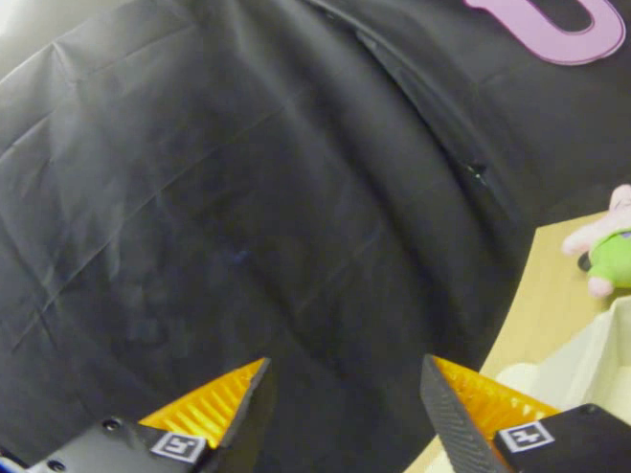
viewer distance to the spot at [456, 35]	21.3 in
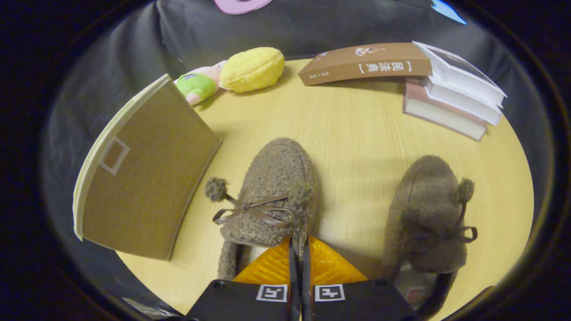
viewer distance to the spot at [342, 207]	7.5 in
